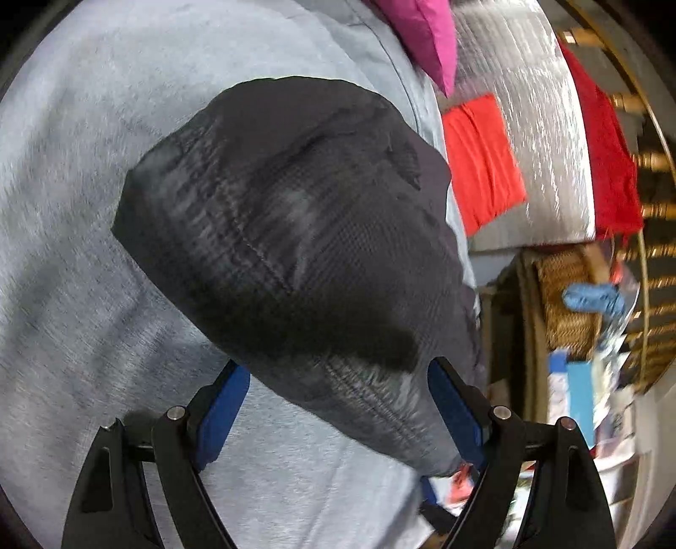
Between the red cloth at column 482, row 165 and the point at column 498, row 419, the object deeper in the scene is the red cloth at column 482, row 165.
The red cloth at column 482, row 165 and the point at column 119, row 249 sit about eighty-three centimetres from each other.
Ranking the point at column 119, row 249 and the point at column 532, row 268 by depth, the farther comes out as the point at column 532, row 268.
Measured in 3D, the distance from the point at column 224, row 491 to the point at column 470, row 124 is eighty-six centimetres.
Of the point at column 470, row 124 and the point at column 130, row 362, the lower depth value goes to the point at column 130, row 362.
From the lens, the point at column 495, row 186 is about sixty-five centimetres away.
The point at column 224, row 491 appears at a camera distance of nine centimetres.
The direct distance between the point at column 532, row 268 and the point at column 495, row 186 works out to thirty-eight centimetres.
